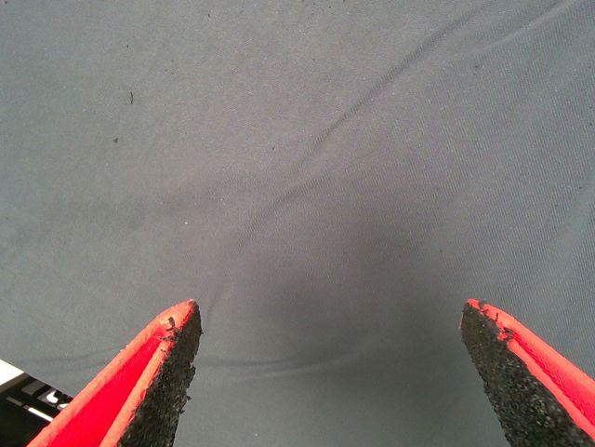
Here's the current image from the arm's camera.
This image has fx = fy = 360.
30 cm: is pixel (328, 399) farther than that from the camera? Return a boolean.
false
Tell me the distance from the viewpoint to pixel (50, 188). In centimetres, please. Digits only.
19.1
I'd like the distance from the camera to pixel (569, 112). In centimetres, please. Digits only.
17.3
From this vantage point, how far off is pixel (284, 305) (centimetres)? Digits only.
19.8
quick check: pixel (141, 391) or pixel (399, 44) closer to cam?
pixel (141, 391)
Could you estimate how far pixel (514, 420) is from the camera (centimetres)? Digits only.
7.6
